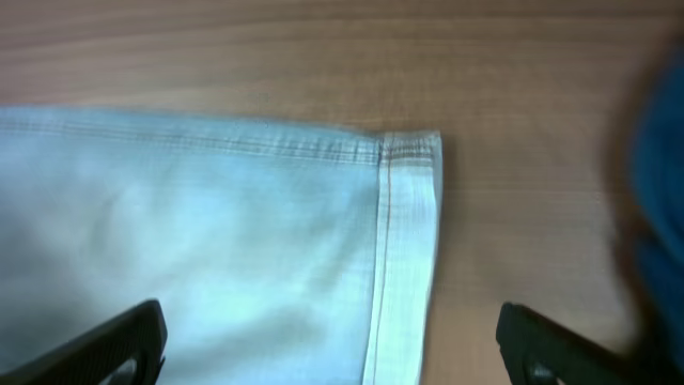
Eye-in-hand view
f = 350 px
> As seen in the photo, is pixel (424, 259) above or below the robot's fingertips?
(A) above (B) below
(A) above
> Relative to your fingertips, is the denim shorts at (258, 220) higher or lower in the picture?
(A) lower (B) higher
(B) higher
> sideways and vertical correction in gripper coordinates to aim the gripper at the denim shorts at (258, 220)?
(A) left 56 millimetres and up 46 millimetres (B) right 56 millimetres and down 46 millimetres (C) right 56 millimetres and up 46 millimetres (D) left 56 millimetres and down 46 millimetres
(D) left 56 millimetres and down 46 millimetres
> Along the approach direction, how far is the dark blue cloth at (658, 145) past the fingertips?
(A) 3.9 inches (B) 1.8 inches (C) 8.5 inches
(A) 3.9 inches
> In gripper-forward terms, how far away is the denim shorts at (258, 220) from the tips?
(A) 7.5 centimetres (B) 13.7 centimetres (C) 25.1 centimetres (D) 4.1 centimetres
(B) 13.7 centimetres
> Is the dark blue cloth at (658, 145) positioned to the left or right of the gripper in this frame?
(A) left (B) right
(B) right
